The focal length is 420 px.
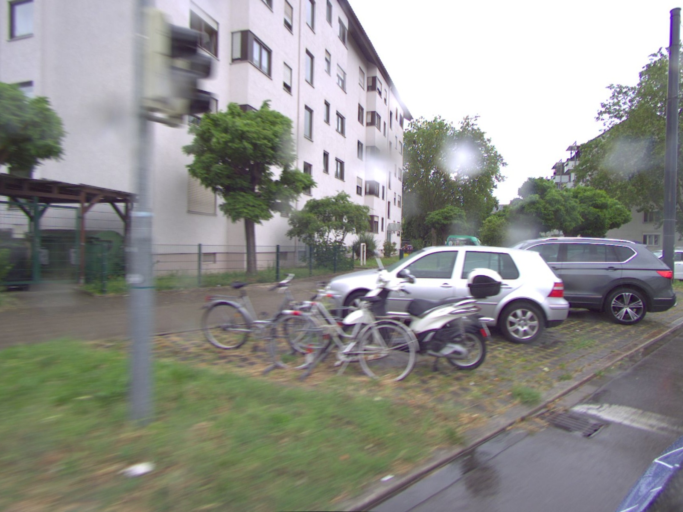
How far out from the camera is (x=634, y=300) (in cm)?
845

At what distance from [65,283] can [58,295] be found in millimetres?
2632

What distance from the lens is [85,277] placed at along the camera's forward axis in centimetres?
1025

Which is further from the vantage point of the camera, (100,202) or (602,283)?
(100,202)

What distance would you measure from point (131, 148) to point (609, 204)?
2596cm

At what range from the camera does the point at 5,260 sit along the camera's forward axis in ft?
27.5

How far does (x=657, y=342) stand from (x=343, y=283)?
6.75m

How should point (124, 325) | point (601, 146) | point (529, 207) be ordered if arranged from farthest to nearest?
point (601, 146) > point (529, 207) > point (124, 325)

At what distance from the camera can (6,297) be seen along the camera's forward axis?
26.9 ft

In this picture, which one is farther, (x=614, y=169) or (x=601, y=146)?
(x=601, y=146)

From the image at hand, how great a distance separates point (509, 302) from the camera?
22.5 ft

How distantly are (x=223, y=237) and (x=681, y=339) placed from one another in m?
13.7

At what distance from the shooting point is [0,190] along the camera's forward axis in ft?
29.8

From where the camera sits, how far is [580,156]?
50.2 metres

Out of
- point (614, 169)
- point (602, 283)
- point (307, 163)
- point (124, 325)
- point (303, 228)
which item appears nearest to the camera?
point (124, 325)

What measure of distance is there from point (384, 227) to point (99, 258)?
29.2 meters

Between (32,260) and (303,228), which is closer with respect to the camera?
(32,260)

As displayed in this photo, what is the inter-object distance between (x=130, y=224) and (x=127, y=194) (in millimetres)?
1340

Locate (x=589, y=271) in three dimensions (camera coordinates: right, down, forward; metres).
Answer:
(4.99, 0.29, 8.73)

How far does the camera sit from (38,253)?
9677 millimetres

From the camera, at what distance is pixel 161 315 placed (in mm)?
7100

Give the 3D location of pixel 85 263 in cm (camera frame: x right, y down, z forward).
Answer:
(-630, 16, 1022)

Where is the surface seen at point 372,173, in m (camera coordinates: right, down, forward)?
(2.52, -6.44, 34.51)
